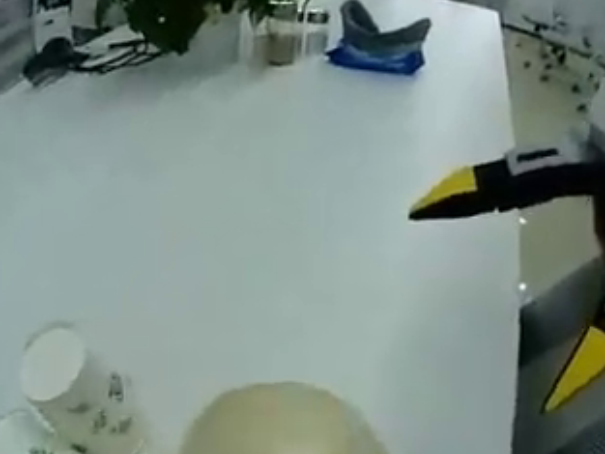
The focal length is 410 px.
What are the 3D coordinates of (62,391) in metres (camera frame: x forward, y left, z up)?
(0.178, 0.132, -0.078)

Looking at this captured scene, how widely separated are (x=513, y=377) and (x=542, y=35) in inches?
184.73

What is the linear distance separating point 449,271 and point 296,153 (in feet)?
0.778

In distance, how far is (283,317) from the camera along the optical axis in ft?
1.022

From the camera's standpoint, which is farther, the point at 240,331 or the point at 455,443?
the point at 240,331

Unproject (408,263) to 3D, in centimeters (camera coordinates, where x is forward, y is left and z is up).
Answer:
(35.1, -9.3, -3.2)

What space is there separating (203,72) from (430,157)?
0.475m

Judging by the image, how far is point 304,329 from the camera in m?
0.303

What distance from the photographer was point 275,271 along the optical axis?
348mm

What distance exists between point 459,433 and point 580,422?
4.23 inches

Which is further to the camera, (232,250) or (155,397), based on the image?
(232,250)

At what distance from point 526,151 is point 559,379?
144 millimetres

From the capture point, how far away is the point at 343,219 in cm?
39.6

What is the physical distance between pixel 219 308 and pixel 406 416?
16.7 centimetres

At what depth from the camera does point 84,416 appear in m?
0.190

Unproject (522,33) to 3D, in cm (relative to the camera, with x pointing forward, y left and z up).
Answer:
(409.3, -250.8, 250.0)

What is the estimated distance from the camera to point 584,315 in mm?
254

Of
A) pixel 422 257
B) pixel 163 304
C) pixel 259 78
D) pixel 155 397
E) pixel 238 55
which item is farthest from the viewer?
pixel 238 55

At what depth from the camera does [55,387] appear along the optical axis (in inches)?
7.05

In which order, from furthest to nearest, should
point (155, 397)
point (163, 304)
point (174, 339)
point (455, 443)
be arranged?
1. point (163, 304)
2. point (174, 339)
3. point (155, 397)
4. point (455, 443)

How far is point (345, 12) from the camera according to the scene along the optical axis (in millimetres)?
709

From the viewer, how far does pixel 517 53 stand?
376.2 centimetres

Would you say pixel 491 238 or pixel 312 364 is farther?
pixel 491 238
